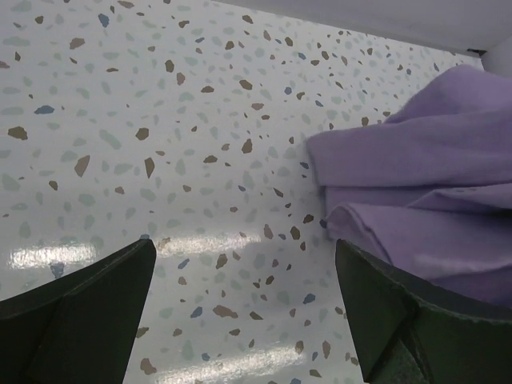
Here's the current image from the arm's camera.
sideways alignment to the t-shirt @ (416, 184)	Right by 169 mm.
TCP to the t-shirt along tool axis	139 mm.
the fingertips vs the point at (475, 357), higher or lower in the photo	Higher.
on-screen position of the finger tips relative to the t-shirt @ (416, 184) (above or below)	Below.
